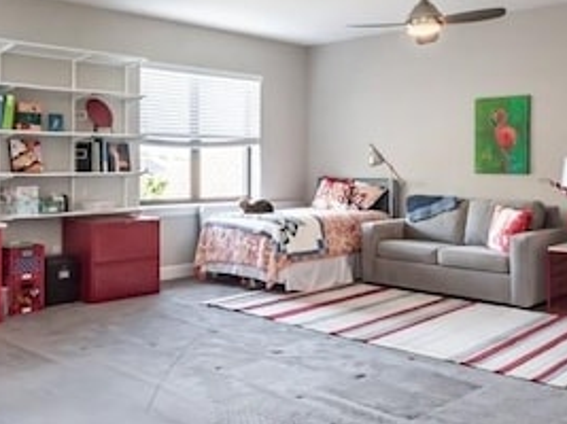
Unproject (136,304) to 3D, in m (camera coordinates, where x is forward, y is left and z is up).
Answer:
(5.43, 1.21, -0.75)

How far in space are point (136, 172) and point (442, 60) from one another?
339 cm

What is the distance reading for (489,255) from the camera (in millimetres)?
6015

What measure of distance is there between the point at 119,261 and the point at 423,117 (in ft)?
11.9

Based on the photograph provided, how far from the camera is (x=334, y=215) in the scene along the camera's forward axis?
6710 mm

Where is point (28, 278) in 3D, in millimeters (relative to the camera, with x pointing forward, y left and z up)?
(4982, 1979, -531)

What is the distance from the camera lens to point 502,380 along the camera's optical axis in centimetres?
406

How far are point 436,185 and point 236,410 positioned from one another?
179 inches

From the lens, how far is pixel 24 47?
494cm

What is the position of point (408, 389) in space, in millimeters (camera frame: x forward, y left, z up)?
(3805, -609, -903)

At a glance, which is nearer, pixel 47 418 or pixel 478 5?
pixel 47 418

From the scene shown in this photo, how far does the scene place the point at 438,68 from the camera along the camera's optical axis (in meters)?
7.21

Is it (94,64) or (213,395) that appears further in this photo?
(94,64)

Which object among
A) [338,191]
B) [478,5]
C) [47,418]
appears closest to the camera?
[47,418]

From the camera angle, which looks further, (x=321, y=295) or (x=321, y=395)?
(x=321, y=295)

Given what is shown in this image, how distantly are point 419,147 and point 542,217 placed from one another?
55.9 inches

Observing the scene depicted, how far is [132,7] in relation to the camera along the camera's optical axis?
5.78 meters

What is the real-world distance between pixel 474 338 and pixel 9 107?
371 cm

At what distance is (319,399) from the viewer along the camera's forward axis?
3542mm

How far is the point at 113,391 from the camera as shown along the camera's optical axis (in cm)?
343

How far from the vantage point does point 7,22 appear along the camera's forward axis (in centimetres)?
504

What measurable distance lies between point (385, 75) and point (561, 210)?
2.20 m

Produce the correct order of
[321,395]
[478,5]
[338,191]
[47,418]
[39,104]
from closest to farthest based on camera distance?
[47,418]
[321,395]
[39,104]
[478,5]
[338,191]
